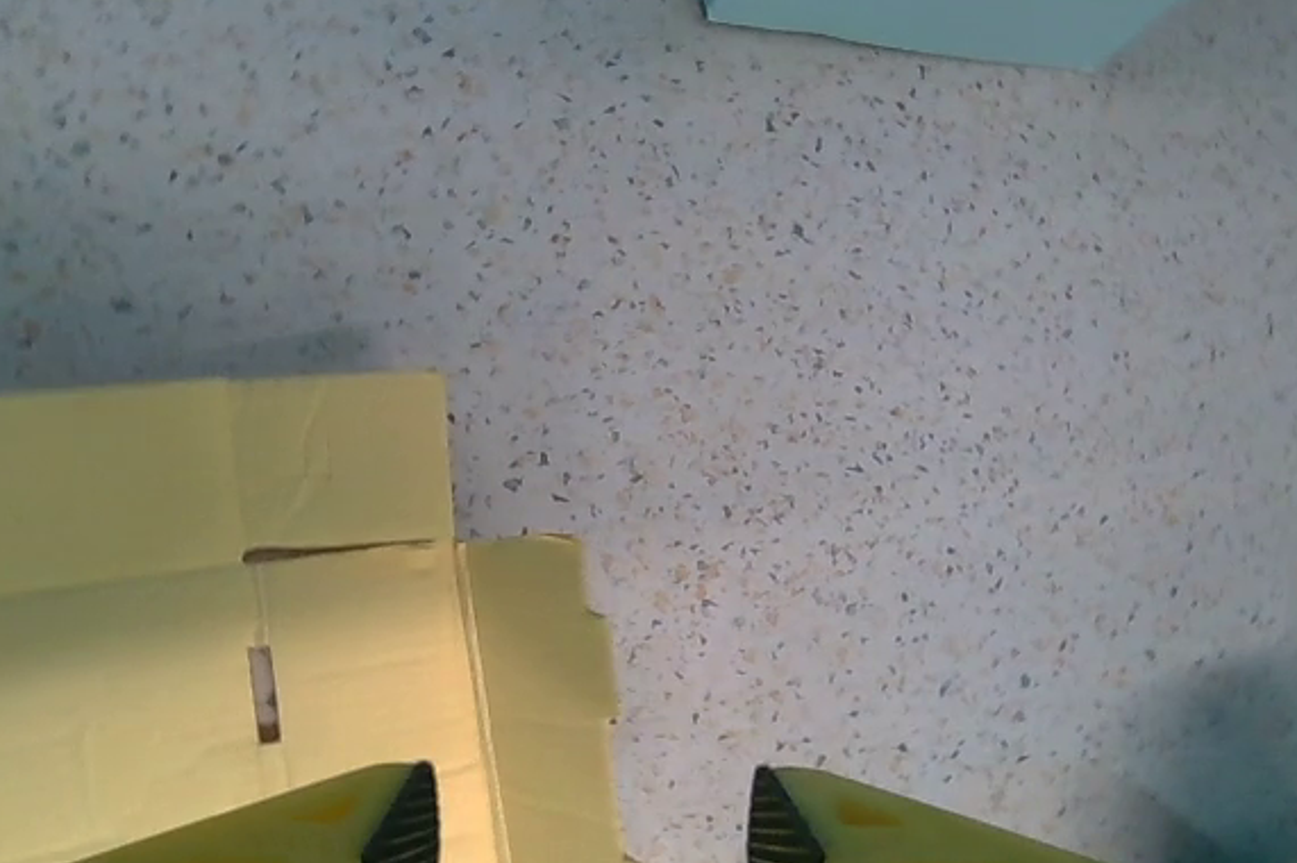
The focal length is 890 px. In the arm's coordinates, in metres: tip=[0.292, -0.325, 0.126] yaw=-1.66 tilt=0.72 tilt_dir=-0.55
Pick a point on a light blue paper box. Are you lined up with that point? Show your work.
Light blue paper box: at (1064, 5)
Where the gripper would land if it went straight down: (412, 717)
Offset right in the picture ~ 0.179 m
Offset up in the picture ~ 0.202 m
Picture right, in the arm's axes = (cos(yaw), sin(yaw)) = (cos(-1.66), sin(-1.66)) = (-0.089, -0.996)
Picture up, in the arm's axes = (-sin(yaw), cos(yaw)) = (0.996, -0.089)
Move = offset right * picture right + offset up * picture up = 0.179 * (-0.089, -0.996) + 0.202 * (0.996, -0.089) = (0.185, -0.196) m
Goal = tip + move = (0.292, -0.325) + (0.185, -0.196) = (0.477, -0.521) m
Distance to move = sqrt(0.185**2 + (-0.196)**2) = 0.270 m
Lined up (within 0.02 m)? 0.270 >= 0.02, so no
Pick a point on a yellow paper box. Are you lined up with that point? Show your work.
Yellow paper box: at (64, 614)
Where the gripper would land if it went straight down: (412, 717)
Offset right in the picture ~ -0.070 m
Offset up in the picture ~ 0.022 m
Picture right, in the arm's axes = (cos(yaw), sin(yaw)) = (cos(-1.66), sin(-1.66)) = (-0.089, -0.996)
Picture up, in the arm's axes = (-sin(yaw), cos(yaw)) = (0.996, -0.089)
Move = offset right * picture right + offset up * picture up = -0.070 * (-0.089, -0.996) + 0.022 * (0.996, -0.089) = (0.028, 0.068) m
Goal = tip + move = (0.292, -0.325) + (0.028, 0.068) = (0.320, -0.257) m
Distance to move = sqrt(0.028**2 + 0.068**2) = 0.074 m
Lined up (within 0.02 m)? 0.074 >= 0.02, so no
